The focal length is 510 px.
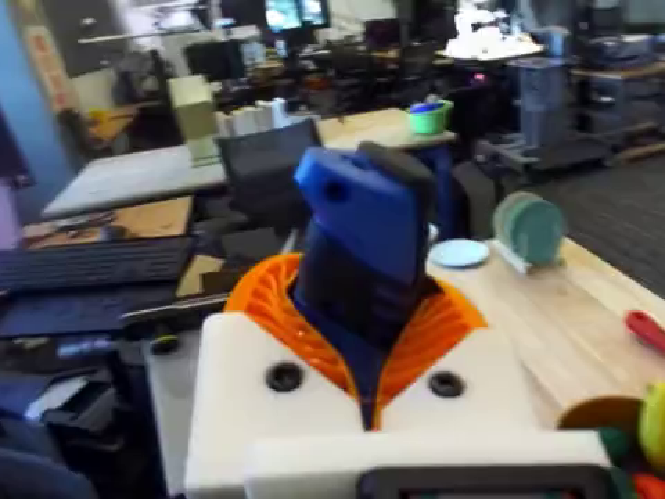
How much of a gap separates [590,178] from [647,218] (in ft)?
2.54

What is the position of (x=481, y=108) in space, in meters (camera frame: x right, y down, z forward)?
(1.239, -1.172, 4.139)

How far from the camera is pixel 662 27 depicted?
180.97 inches

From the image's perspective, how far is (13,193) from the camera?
164.2 centimetres

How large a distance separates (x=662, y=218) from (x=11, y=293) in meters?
3.12

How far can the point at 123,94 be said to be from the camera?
474.9 cm

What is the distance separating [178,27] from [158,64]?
15.01 inches

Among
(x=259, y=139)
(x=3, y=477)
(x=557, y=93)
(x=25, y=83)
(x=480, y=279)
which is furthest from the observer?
(x=557, y=93)

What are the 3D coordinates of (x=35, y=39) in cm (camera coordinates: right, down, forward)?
(-171.7, -121.9, 301.3)

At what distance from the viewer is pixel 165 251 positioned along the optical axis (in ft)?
3.82

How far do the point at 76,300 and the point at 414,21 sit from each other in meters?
5.05

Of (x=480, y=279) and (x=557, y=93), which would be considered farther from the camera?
(x=557, y=93)

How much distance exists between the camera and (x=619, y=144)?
388.7cm

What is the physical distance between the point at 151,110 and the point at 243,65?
3.096 feet

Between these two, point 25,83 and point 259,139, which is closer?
point 259,139

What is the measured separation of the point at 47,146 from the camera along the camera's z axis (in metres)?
2.98

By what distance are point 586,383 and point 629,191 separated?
3142 mm

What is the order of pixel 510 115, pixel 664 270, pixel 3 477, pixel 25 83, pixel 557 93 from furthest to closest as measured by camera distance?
pixel 510 115
pixel 557 93
pixel 25 83
pixel 664 270
pixel 3 477

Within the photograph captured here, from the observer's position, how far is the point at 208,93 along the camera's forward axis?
2.59 m

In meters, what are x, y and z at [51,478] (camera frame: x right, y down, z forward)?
(-0.266, 0.218, 0.500)

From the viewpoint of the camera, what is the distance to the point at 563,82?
12.524ft

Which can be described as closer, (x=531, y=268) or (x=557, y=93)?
(x=531, y=268)

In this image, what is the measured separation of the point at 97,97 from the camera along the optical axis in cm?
456.5
